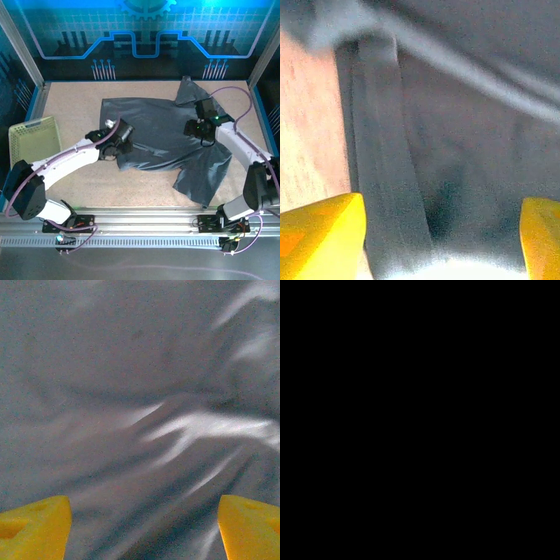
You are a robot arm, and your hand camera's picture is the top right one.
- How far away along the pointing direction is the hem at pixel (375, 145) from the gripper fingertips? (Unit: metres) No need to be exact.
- ~0.10 m
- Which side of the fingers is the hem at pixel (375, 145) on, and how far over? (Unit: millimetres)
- Left: 42 mm
